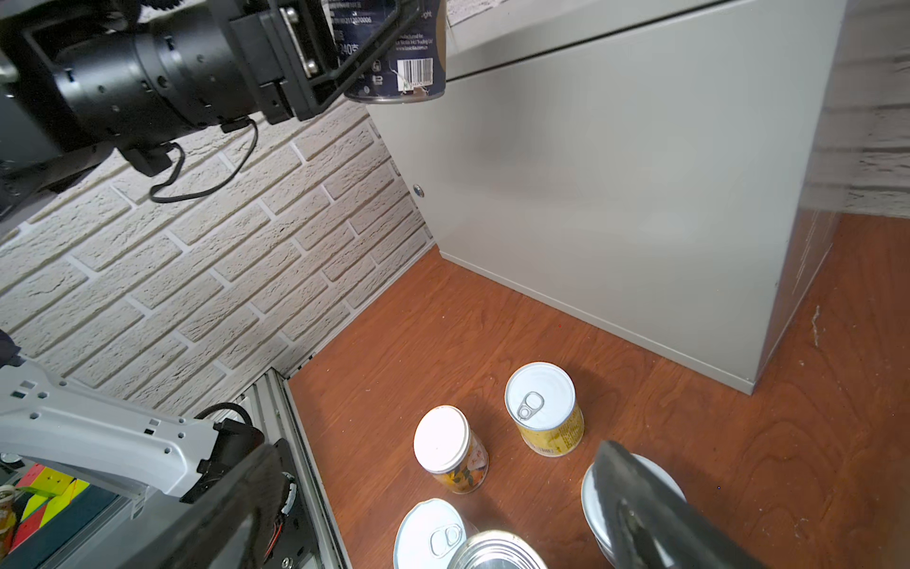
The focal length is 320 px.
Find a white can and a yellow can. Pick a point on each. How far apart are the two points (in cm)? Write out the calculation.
White can: at (434, 530), depth ≈ 30.4 cm
Yellow can: at (541, 404), depth ≈ 34.0 cm
Difference across the image ≈ 15.1 cm
Depth difference = 34.0 − 30.4 = 3.6 cm
Total distance = √(difference across the image² + depth difference²) = √(15.1² + 3.6²) = 15.5 cm
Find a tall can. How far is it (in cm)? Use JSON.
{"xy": [405, 78], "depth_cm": 18.9}
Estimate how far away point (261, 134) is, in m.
0.591
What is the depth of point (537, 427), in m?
0.327
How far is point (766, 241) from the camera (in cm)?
22.1
